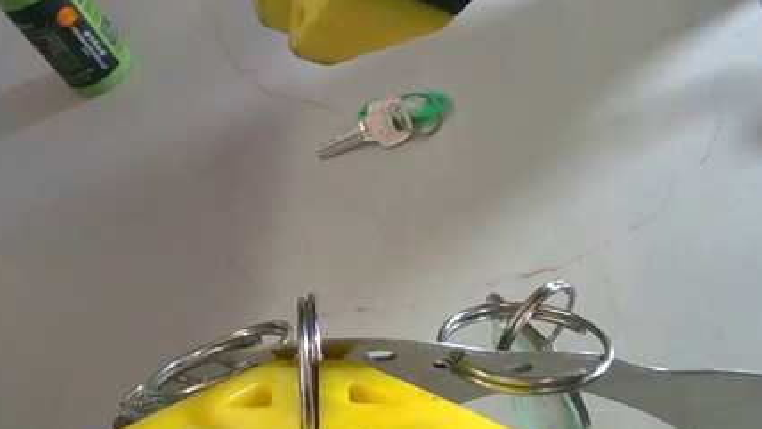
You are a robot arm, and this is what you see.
**Question:** Should you shift left or right to be lined up with the tiny silver metal key at (381, 127)?
(A) left
(B) right
**Answer:** (B)

**Question:** Does the TCP fall short of the tiny silver metal key at (381, 127) after 23 inches along its heading?
(A) No
(B) Yes
**Answer:** (A)

